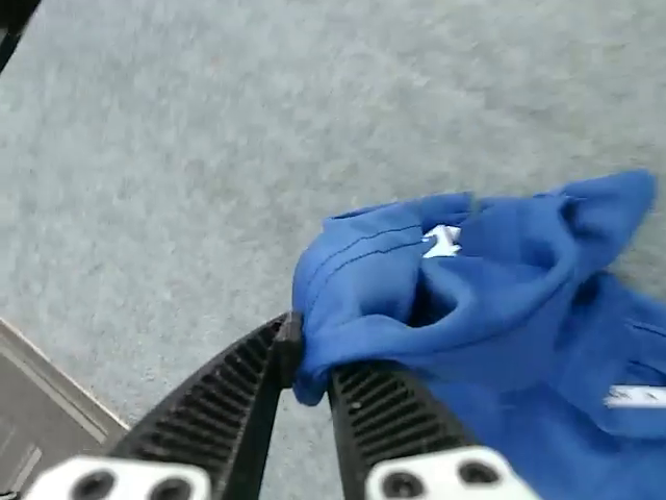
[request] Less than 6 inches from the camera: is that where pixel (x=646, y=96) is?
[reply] No
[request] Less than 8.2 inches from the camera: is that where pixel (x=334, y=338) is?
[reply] Yes
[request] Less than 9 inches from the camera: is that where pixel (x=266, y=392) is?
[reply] Yes
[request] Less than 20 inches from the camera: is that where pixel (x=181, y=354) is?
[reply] Yes
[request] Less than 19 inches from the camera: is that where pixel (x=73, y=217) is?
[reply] Yes
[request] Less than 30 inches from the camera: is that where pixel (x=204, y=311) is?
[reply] Yes
